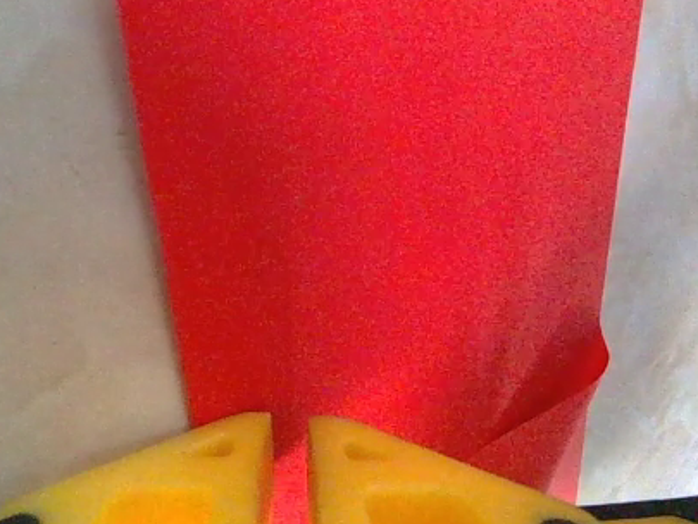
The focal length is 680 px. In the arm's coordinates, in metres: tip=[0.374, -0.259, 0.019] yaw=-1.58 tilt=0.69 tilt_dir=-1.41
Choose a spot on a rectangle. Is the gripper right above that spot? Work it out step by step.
Rectangle: pixel (381, 161)
Where the gripper would land: (281, 441)
Error right in the image: about 0.016 m
Error up in the image: about 0.038 m
Image right, in the arm's axes = (cos(yaw), sin(yaw)) = (cos(-1.58), sin(-1.58)) = (-0.009, -1.000)
Image up, in the arm's axes = (-sin(yaw), cos(yaw)) = (1.000, -0.009)
Move = error right * image right + error up * image up = 0.016 * (-0.009, -1.000) + 0.038 * (1.000, -0.009) = (0.038, -0.016) m
Target = tip + move = (0.374, -0.259) + (0.038, -0.016) = (0.412, -0.275) m
Length of the move = sqrt(0.038^2 + (-0.016)^2) = 0.041 m
Lined up (within 0.02 m)? 0.041 >= 0.02, so no
